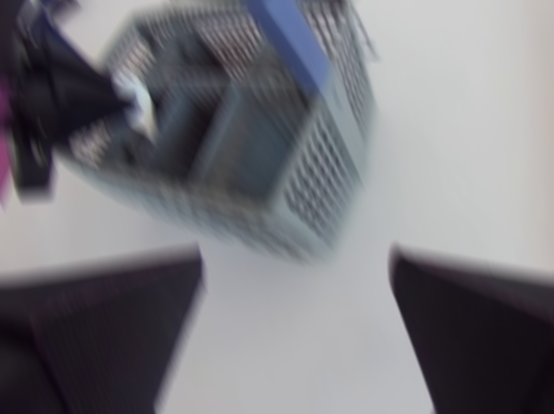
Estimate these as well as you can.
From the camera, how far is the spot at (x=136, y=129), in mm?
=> 261 millimeters
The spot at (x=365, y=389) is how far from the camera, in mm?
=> 222 millimeters
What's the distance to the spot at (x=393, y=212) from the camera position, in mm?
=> 256 millimeters
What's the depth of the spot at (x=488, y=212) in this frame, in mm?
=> 226 millimeters
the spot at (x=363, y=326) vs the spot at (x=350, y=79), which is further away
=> the spot at (x=363, y=326)
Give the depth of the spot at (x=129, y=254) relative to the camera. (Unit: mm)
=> 345 millimeters
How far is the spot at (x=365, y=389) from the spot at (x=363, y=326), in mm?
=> 46 millimeters
